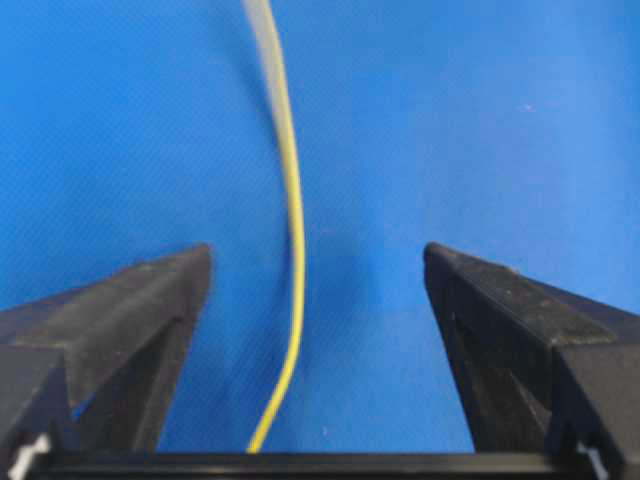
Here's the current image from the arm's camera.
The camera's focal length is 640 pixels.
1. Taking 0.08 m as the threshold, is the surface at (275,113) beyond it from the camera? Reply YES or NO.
YES
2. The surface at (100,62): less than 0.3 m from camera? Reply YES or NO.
YES
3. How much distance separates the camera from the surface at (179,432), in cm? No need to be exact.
About 17 cm.
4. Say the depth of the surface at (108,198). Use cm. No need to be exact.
That's 17 cm.
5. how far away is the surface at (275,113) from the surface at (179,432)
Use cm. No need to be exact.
I'd say 9 cm.
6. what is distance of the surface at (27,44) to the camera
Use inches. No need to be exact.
About 6 in from the camera.
